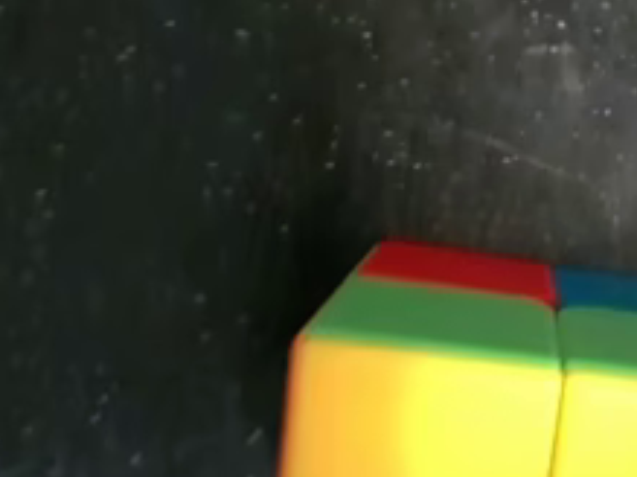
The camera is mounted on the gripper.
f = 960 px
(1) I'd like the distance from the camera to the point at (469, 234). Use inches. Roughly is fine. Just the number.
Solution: 5
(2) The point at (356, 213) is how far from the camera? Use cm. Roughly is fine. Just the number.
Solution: 14
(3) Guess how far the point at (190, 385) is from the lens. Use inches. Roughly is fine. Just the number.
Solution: 6
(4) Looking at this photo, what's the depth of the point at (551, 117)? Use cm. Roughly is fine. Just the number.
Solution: 13
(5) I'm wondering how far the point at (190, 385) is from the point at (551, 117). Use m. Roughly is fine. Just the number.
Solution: 0.07
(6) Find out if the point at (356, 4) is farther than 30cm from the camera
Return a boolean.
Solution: False
